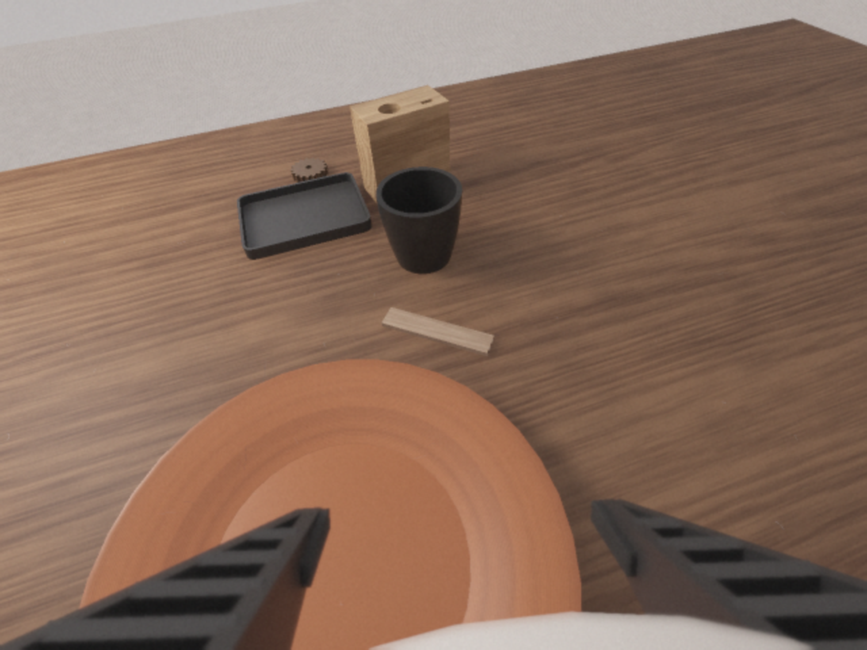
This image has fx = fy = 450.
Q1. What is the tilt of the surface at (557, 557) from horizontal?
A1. About 22°

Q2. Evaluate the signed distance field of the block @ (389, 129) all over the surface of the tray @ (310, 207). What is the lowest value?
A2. About 7 mm

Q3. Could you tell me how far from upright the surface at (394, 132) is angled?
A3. About 0°

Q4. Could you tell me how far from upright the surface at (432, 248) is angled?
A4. About 9°

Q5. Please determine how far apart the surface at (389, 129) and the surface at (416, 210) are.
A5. About 70 mm

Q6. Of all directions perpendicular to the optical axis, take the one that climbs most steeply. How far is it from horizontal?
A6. About 40°

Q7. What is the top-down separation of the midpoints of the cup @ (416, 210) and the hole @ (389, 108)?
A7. About 95 mm

